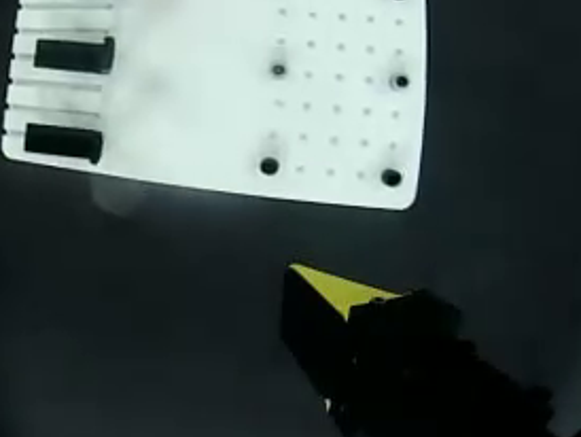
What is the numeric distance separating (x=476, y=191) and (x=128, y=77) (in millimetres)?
255

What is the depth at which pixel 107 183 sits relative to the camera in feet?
0.964

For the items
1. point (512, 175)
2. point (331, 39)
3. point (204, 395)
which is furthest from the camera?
point (204, 395)

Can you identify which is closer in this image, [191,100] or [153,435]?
[191,100]

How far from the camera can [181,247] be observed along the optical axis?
0.303 m

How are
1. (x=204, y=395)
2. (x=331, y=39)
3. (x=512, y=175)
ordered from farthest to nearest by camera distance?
(x=204, y=395) → (x=512, y=175) → (x=331, y=39)

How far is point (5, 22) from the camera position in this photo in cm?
26.8

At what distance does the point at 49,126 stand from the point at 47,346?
0.603 feet

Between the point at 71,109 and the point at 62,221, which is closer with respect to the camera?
the point at 71,109

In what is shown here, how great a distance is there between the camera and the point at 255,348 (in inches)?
12.52

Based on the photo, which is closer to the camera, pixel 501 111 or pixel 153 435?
pixel 501 111

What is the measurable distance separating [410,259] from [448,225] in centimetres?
3.5

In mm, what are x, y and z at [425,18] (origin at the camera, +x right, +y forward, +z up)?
(98, 272, 124)

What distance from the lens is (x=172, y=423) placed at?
1.088 ft

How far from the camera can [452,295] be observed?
12.30 inches

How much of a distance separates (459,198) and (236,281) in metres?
0.163

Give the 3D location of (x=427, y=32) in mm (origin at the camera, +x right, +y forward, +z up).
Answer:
(100, 278, 116)

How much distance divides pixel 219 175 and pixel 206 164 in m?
0.011

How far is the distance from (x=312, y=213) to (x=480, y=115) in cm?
13.5

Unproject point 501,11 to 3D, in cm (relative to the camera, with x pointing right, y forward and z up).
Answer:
(16.4, 27.7, 13.1)

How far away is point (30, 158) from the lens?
28.4 centimetres

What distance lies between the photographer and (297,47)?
273mm

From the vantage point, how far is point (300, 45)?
0.273 meters
